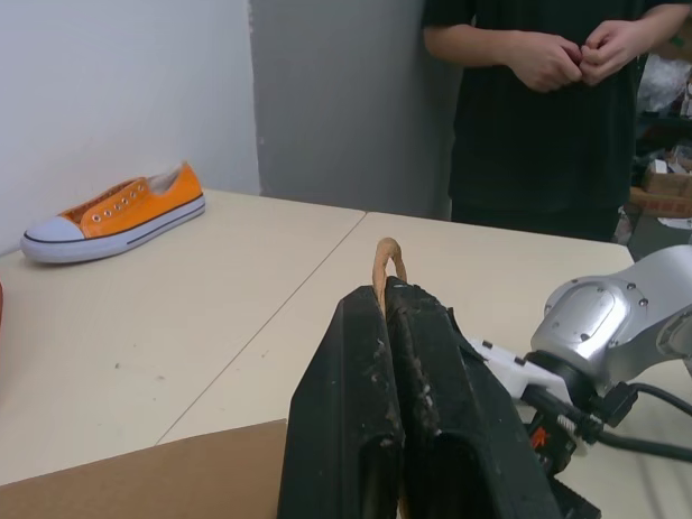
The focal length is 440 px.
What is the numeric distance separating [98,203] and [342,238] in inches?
14.03

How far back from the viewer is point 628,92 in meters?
0.81

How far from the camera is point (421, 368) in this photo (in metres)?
0.06

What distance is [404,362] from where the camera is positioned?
6.7 cm

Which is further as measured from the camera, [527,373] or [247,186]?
[247,186]

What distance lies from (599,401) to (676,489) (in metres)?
0.10

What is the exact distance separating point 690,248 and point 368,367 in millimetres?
298

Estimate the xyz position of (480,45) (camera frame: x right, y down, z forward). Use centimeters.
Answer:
(25.1, -40.0, 82.5)

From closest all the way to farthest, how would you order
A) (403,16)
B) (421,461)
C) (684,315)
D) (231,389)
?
(421,461) → (684,315) → (231,389) → (403,16)

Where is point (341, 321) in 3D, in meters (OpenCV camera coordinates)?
(-0.001, 0.011, 0.076)

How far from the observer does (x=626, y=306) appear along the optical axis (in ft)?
0.87

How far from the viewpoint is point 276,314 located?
0.49 metres

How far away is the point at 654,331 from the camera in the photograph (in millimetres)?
253

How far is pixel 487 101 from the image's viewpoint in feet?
2.82

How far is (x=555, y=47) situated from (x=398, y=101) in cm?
32.0

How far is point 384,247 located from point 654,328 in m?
0.23

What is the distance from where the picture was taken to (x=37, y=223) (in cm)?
64.0

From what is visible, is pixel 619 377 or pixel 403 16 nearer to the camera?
pixel 619 377

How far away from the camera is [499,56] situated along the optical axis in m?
0.81

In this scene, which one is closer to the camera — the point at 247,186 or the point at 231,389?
the point at 231,389

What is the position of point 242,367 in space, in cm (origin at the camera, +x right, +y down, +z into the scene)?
(-9.5, 10.0, 41.0)

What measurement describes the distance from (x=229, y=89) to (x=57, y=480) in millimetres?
898

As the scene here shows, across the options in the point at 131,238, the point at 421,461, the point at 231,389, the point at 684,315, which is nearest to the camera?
the point at 421,461
